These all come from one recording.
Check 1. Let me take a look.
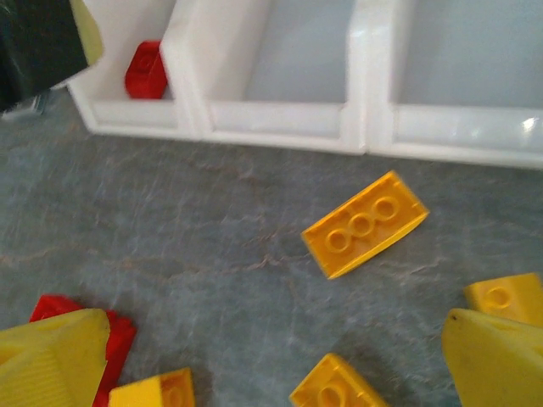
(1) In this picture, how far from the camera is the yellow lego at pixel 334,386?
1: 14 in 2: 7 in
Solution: 2
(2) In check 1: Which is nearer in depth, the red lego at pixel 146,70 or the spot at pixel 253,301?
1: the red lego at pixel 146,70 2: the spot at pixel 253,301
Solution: 2
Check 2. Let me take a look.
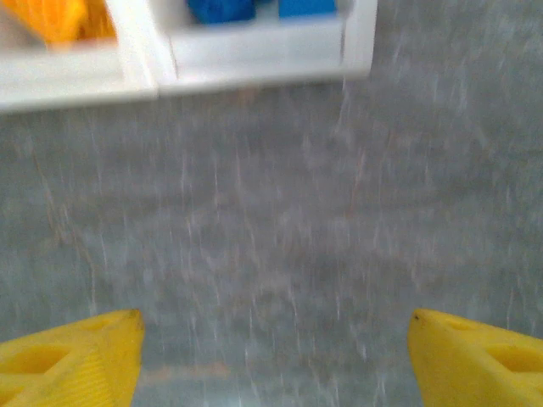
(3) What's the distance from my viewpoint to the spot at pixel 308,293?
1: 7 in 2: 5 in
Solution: 1
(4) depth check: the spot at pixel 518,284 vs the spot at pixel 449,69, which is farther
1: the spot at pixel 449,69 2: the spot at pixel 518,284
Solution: 1
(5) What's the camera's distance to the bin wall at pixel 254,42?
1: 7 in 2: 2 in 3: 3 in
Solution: 1
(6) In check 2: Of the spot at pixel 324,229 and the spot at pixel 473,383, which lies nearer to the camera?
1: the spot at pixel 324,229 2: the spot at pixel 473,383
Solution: 2
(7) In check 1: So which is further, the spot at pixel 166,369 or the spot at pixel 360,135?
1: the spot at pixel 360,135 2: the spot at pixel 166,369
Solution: 2
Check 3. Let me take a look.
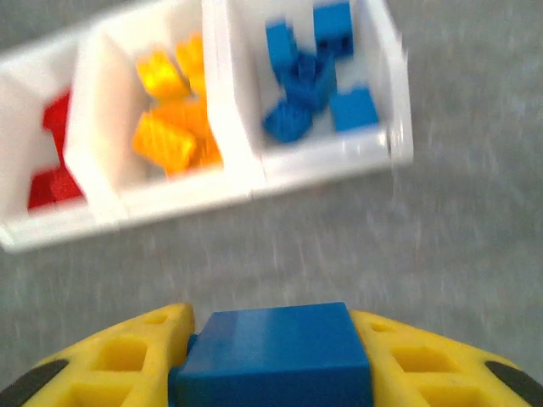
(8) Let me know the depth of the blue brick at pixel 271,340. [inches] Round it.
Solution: 3 in
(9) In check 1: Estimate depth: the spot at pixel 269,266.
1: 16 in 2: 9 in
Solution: 2
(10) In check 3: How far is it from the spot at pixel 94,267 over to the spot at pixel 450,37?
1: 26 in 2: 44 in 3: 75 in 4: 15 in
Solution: 4
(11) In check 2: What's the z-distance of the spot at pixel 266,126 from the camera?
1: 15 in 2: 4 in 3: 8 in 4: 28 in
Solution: 3
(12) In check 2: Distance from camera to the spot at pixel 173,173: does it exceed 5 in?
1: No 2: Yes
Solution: 2
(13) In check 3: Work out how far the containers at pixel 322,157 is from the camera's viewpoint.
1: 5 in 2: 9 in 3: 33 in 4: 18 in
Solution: 2
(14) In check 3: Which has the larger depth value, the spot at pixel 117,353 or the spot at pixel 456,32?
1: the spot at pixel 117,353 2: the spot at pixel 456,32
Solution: 2
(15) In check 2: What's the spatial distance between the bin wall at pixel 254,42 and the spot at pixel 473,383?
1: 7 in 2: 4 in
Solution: 1
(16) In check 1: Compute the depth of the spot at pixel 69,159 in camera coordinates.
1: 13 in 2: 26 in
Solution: 1
